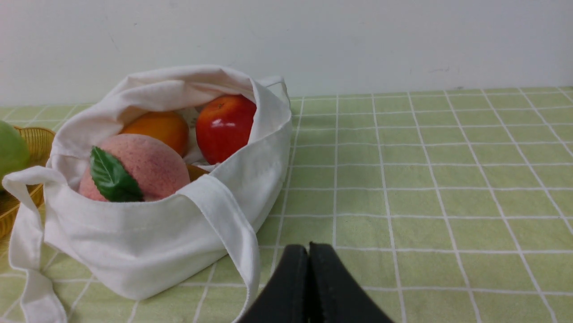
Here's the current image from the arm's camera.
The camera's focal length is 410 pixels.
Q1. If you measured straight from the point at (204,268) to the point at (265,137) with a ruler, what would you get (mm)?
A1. 119 mm.

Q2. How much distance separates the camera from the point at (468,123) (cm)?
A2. 48.8 cm.

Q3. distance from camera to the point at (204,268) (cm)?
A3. 33.4 cm.

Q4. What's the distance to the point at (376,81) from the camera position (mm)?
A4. 569 mm.

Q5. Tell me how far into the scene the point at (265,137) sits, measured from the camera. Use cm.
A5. 32.0 cm.

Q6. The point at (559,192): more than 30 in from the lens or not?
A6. No.

